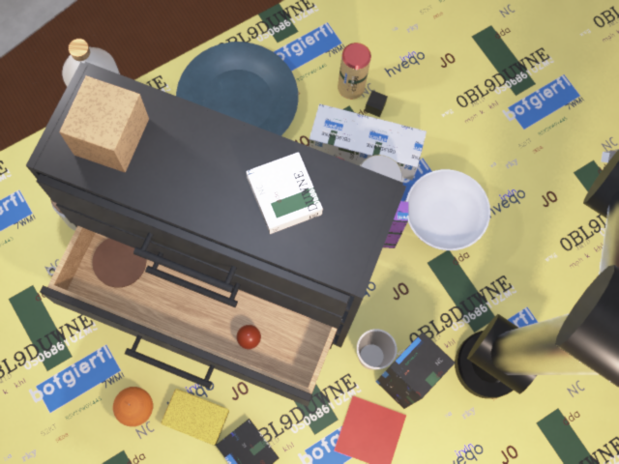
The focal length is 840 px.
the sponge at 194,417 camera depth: 1.4 meters
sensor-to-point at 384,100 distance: 1.6 meters
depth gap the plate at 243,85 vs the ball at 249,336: 0.3 meters
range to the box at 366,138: 1.5 meters
